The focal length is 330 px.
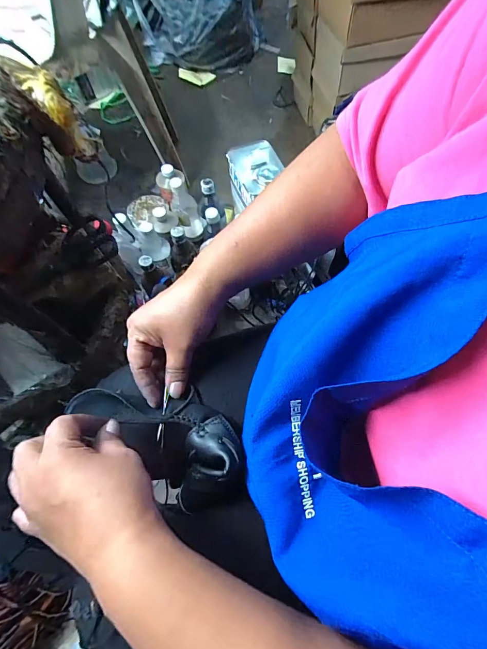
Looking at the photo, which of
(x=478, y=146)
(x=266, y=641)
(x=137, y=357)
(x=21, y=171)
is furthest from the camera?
(x=21, y=171)

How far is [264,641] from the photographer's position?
0.165 meters

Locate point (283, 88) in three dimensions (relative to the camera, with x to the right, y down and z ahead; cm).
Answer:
(16.0, -81.7, 125.2)

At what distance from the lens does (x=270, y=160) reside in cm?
81.9

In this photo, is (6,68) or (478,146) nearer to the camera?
(478,146)

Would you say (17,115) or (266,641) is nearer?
(266,641)

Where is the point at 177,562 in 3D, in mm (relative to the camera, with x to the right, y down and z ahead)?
(-38, 148, 195)

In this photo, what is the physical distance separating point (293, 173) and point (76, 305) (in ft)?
1.389

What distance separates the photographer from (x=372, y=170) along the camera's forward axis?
0.856ft

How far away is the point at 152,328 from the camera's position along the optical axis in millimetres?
316

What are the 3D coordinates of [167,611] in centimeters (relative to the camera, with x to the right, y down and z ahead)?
(-4.1, 16.2, 17.5)

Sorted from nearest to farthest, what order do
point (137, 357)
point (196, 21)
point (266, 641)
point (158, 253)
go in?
point (266, 641)
point (137, 357)
point (158, 253)
point (196, 21)

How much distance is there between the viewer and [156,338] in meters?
0.321

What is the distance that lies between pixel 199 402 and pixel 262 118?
119.3 centimetres

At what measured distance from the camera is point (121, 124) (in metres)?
1.251

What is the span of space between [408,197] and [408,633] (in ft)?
0.715

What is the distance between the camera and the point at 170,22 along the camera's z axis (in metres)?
1.228

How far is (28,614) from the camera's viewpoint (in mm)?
570

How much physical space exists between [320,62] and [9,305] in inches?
41.48

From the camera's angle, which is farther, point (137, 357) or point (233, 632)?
point (137, 357)

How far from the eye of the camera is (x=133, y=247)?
0.831 metres

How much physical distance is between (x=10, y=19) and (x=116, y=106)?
0.439 m

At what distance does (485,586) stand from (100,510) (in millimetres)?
211
